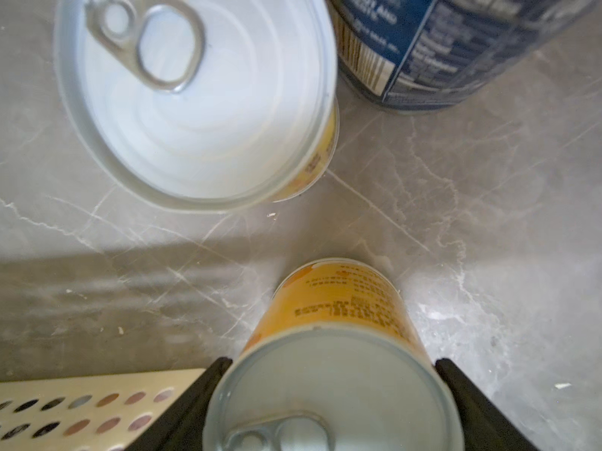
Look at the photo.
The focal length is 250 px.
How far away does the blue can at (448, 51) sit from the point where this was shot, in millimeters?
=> roughly 64 millimetres
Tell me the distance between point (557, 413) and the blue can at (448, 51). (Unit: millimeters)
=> roughly 200 millimetres
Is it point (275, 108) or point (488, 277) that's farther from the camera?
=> point (488, 277)
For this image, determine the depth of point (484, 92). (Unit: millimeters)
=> roughly 117 millimetres
